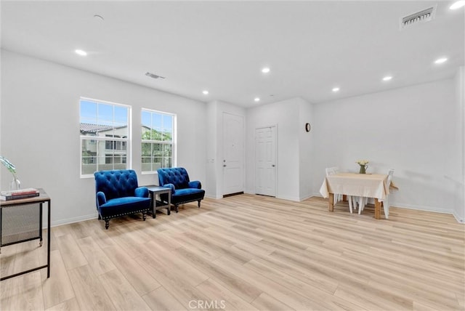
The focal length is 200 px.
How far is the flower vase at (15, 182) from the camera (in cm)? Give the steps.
Edges: (15, 176), (15, 190)
Actual span ≈ 15.1 cm
Span in the image = 190 − 176 = 14 px
Depth = focal length × actual span / span in the image = 200 × 15.1 / 14 = 215.7 cm
